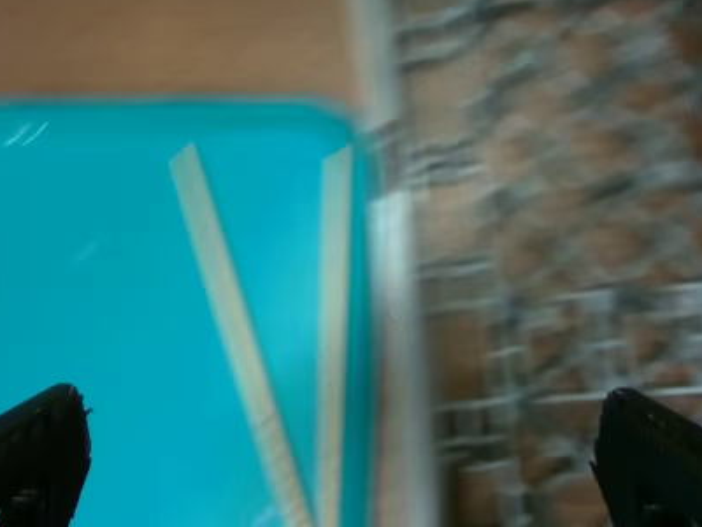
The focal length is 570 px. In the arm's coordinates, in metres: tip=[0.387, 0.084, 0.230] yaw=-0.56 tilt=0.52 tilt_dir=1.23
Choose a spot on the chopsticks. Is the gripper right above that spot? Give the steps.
Chopsticks: at (230, 317)
Going straight down, the gripper lands at: (392, 303)
Offset right in the image ≈ -0.095 m
Offset up in the image ≈ -0.010 m
Image right, in the arm's axes = (cos(yaw), sin(yaw)) = (cos(-0.56), sin(-0.56)) = (0.847, -0.531)
Image up, in the arm's axes = (-sin(yaw), cos(yaw)) = (0.531, 0.847)
Move = offset right × image right + offset up × image up = -0.095 × (0.847, -0.531) + (-0.010) × (0.531, 0.847) = (-0.086, 0.042) m
Target = tip + move = (0.387, 0.084) + (-0.086, 0.042) = (0.301, 0.126) m
Length of the move = √((-0.086)² + 0.042²) = 0.096 m
Lined up (within 0.02 m)? 0.096 ≥ 0.02, so no
